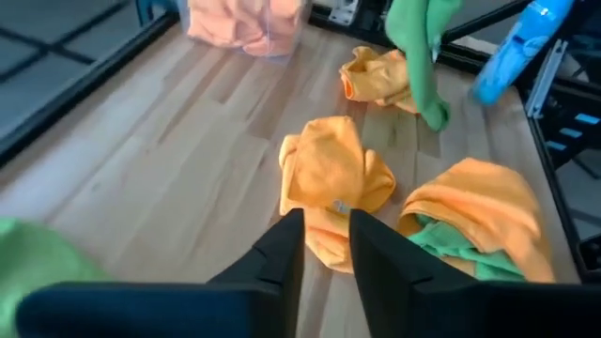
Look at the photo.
Am I right that the point at <451, 76> is closer to the camera than the orange towel at <377, 76>, or not? -> nope
Am I right that the point at <268, 246> is closer to the camera than the point at <510, 133>, or not? -> yep
Am I right that the point at <114, 154> is closer to the camera than the point at <369, 99>, or not? -> yep
Am I right that the point at <361, 147> is closer to the camera than the point at <407, 279>, or not? -> nope
Work out how far the point at <268, 246> is from the orange towel at <377, 76>. -> approximately 0.534 m
Length of the straight line joining the point at <114, 154> and the point at <361, 147>? -> approximately 0.334 m
Please compute the straight-line distance between the point at <407, 279> and the point at <451, 76>. -> approximately 0.704 m
